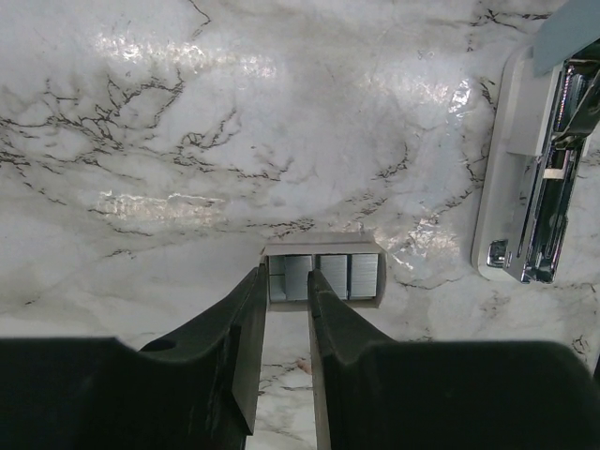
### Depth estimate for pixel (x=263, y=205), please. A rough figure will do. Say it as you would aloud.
seventeen centimetres

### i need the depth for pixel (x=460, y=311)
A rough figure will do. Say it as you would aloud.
nineteen centimetres

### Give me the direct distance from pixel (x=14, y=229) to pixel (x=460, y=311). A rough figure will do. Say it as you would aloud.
twenty-two centimetres

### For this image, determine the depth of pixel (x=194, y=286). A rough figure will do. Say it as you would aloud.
eighteen centimetres

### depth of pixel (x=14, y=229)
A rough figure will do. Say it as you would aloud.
seventeen centimetres

